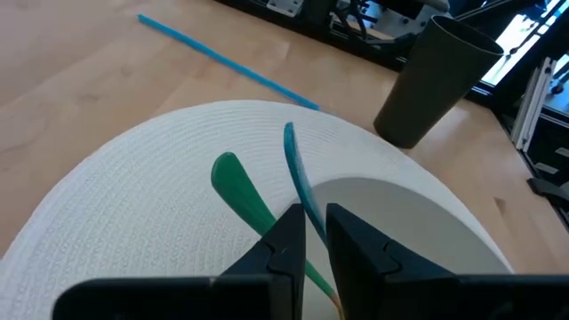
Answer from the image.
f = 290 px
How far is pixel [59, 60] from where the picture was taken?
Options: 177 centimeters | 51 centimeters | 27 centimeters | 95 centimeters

27 centimeters

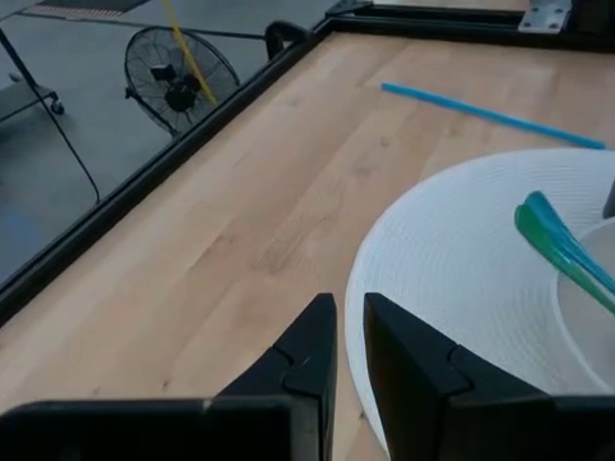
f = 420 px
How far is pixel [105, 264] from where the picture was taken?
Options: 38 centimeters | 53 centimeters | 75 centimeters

38 centimeters

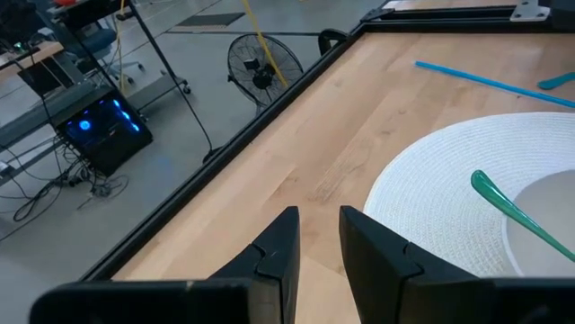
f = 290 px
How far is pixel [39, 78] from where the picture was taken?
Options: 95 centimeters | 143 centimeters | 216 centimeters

216 centimeters

